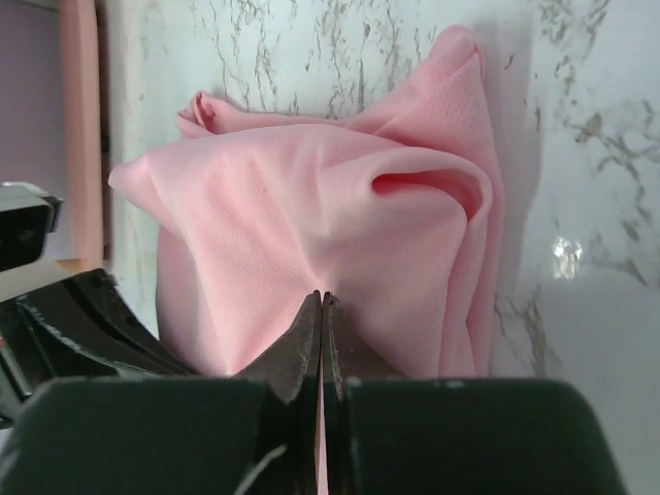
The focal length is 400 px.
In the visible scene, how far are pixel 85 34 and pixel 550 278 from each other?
1.690ft

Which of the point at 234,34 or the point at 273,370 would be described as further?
the point at 234,34

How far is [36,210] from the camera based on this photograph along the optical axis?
22.8cm

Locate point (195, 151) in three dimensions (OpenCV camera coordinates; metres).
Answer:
(-0.061, -0.045, 0.185)

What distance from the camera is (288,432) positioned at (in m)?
0.047

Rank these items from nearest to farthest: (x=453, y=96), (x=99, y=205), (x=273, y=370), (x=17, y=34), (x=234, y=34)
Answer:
(x=273, y=370), (x=453, y=96), (x=234, y=34), (x=99, y=205), (x=17, y=34)

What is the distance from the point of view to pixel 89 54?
0.436 metres

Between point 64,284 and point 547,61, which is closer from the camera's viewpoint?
point 547,61

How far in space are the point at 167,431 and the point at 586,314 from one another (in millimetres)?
100

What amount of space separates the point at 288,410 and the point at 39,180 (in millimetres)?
716

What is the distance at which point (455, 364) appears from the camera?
11.9 centimetres

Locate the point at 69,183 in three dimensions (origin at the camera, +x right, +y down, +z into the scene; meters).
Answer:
(-0.375, -0.095, 0.579)

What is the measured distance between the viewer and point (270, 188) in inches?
6.05

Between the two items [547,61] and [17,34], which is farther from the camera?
[17,34]

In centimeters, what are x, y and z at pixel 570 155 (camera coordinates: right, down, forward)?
(5.9, -2.3, 9.7)

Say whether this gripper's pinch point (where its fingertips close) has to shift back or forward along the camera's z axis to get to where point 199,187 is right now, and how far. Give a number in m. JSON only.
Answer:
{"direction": "forward", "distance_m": 0.029}

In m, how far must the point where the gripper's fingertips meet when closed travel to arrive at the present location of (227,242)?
0.056

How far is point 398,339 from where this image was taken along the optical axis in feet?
0.406

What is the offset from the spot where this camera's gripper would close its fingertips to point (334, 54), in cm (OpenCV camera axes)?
(0.5, -9.8, 1.1)

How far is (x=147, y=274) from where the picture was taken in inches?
15.76

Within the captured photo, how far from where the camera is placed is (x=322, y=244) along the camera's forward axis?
0.138 meters

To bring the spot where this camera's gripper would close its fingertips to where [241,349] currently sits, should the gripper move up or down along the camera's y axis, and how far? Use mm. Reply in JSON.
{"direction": "down", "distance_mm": 26}

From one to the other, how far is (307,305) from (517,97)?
86 mm

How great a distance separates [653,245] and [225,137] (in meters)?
0.153

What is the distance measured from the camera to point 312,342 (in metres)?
0.099

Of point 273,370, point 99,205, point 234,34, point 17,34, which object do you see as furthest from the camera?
point 17,34

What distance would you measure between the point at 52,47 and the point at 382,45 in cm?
63.7
